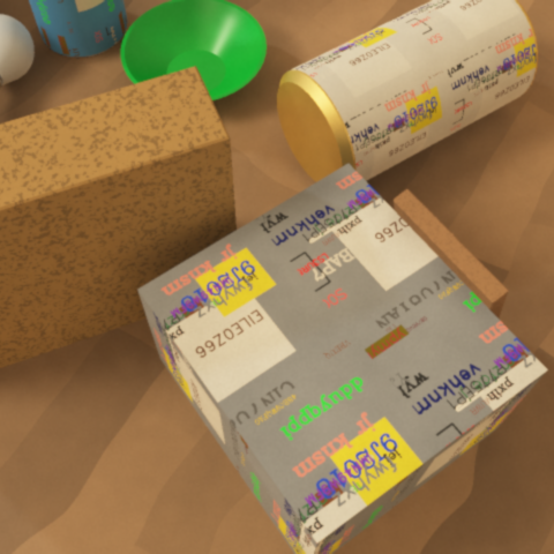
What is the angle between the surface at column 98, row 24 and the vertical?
0°.

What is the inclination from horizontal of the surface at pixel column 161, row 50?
38°.

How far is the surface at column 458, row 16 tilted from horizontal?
0°.

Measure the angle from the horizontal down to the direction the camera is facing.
61°.

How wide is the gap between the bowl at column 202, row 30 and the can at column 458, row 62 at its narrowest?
26 mm.

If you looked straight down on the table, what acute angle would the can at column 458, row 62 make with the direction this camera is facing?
56°.

